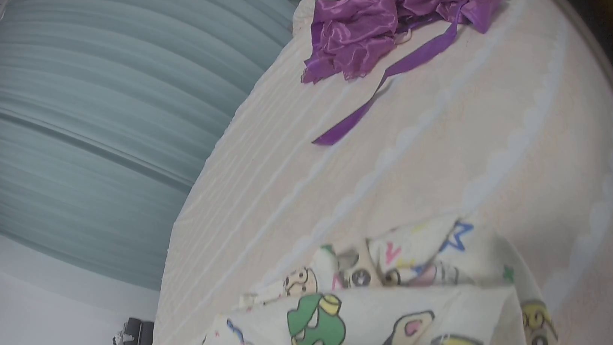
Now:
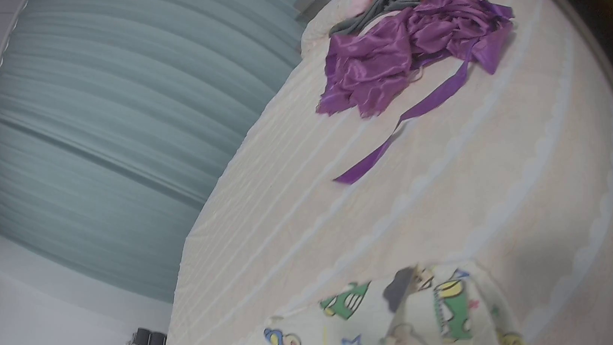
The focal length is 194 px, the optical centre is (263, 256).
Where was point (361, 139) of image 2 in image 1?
[345, 101]
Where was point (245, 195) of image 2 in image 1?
[229, 172]
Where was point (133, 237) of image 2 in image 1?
[122, 224]
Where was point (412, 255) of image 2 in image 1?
[400, 213]
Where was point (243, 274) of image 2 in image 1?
[222, 252]
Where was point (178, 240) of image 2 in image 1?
[167, 226]
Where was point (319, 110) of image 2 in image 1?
[304, 79]
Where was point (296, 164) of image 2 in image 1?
[278, 135]
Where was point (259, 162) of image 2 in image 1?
[243, 139]
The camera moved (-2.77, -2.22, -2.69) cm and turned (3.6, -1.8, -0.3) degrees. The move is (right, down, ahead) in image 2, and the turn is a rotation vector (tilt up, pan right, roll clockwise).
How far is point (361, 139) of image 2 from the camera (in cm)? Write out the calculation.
Match in image 1: (345, 101)
Lens distortion: too large to triangulate
Depth ≈ 24.3 cm
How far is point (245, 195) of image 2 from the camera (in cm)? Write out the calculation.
Match in image 1: (229, 172)
Lens distortion: small
With the camera's turn undone = (229, 172) rotated by (-3.6, 1.8, 0.3) degrees = (236, 186)
Shift in x = 236 - 245 = -9 px, too small to triangulate
Depth ≈ 60.0 cm
